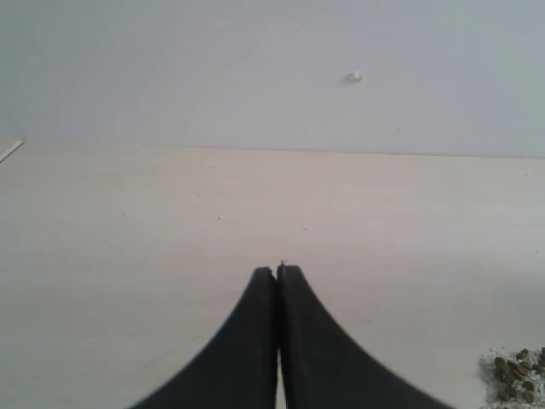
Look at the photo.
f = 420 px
camera proximity the spot at pixel [514, 89] vs the spot at pixel [243, 208] = spot at pixel [243, 208]
depth reading for the spot at pixel [107, 42] (centimeters) = 60.5
further back: the spot at pixel [282, 258] or the spot at pixel [499, 80] = spot at pixel [499, 80]
the spot at pixel [499, 80] to the spot at pixel [243, 208] dist (centimeters) = 42.8
